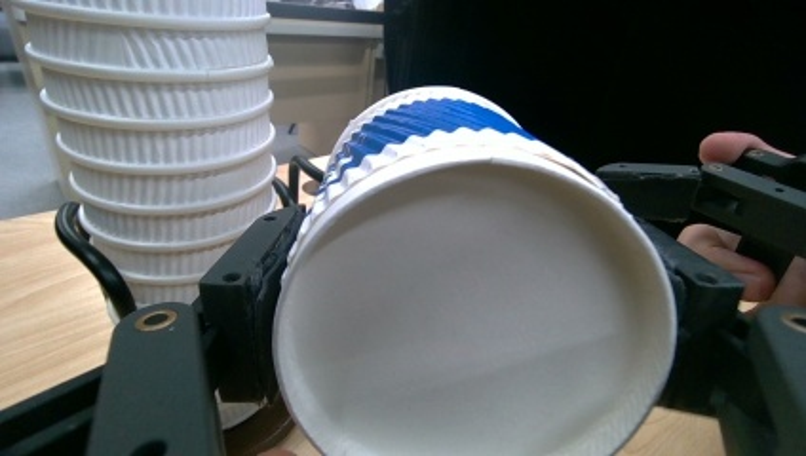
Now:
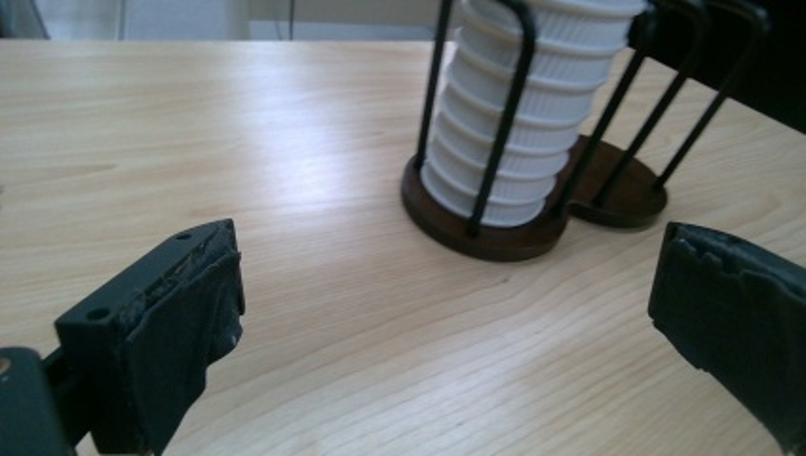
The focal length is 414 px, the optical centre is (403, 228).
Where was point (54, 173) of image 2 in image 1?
out of view
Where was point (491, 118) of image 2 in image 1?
hidden
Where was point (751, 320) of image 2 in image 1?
on the gripper
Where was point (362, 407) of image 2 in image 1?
out of view
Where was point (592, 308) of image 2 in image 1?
out of view
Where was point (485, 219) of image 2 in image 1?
hidden
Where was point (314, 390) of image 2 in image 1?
out of view
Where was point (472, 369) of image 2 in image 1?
out of view
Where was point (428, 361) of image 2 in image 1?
out of view
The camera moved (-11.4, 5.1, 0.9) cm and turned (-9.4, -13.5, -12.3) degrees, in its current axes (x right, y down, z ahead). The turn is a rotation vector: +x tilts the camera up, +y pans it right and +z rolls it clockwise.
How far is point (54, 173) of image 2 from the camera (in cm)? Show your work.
Match in image 1: out of view, so can't triangulate
Depth by eye ≈ 23.1 cm
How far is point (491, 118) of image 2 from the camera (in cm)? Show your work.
Match in image 1: hidden, so can't triangulate
Depth by eye ≈ 20.1 cm
